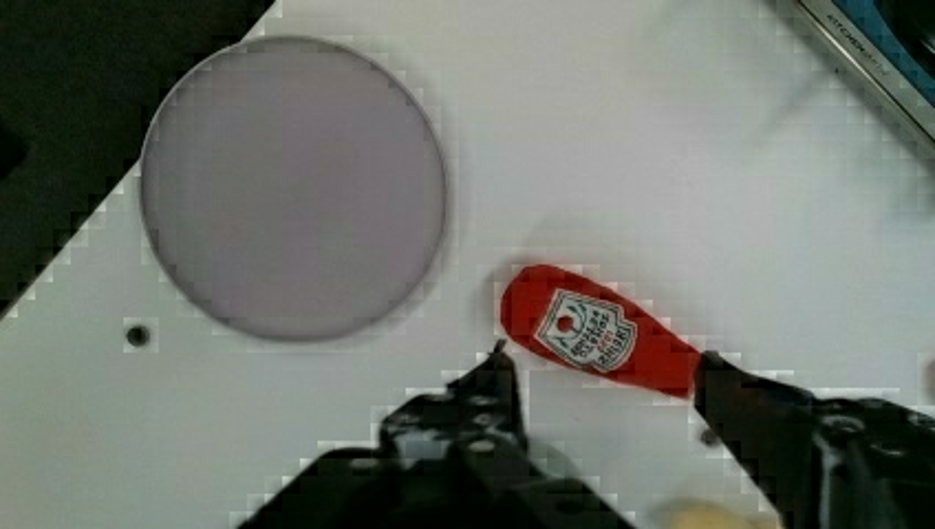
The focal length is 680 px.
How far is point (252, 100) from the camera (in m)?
0.50
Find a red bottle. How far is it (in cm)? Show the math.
Pixel: (600, 336)
Endpoints: (585, 372), (616, 294)
Span in pixels = √((616 - 585)² + (372 - 294)²) = 84 px
True span ≈ 6.4 cm
Depth = focal length × true span / span in pixels = 680 × 6.4 / 84 = 51.8 cm
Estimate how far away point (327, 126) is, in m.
0.51
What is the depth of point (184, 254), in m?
0.52
